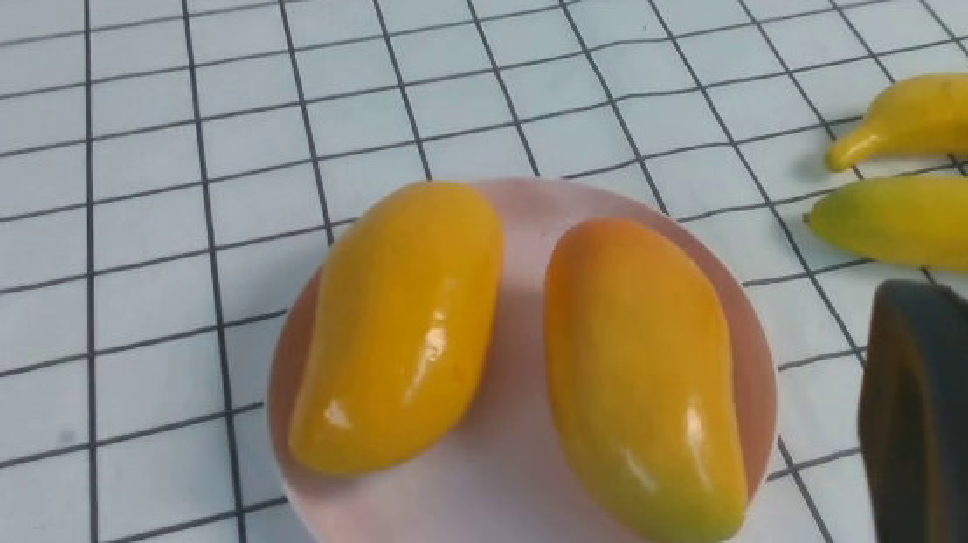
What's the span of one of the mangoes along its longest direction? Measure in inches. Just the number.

4.2

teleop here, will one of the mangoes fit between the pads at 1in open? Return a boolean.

False

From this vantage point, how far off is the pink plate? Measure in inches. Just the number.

14.8

